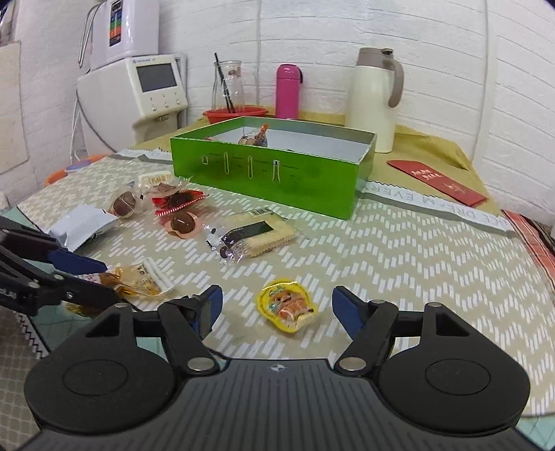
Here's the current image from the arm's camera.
Kindly provide the distance between the spot at <216, 118> and the worktop located at <416, 250>.
0.575 metres

Which object has the greater depth, the spot at <386, 277> or the yellow jelly cup located at <287, 305>?
The spot at <386, 277>, I'd say.

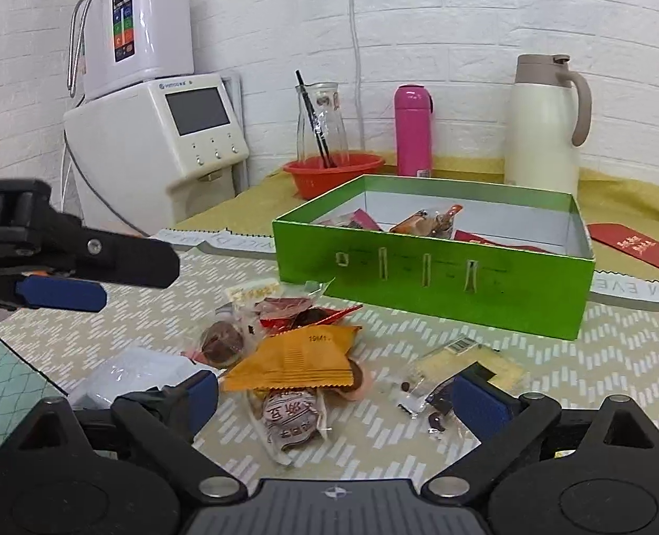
Kindly provide the distance between the spot at <464, 346> and the green box located at <430, 282>.
0.066 metres

Which object has the greater depth, the spot at <464, 346> or the pink bottle located at <412, 131>?
The pink bottle located at <412, 131>, I'd say.

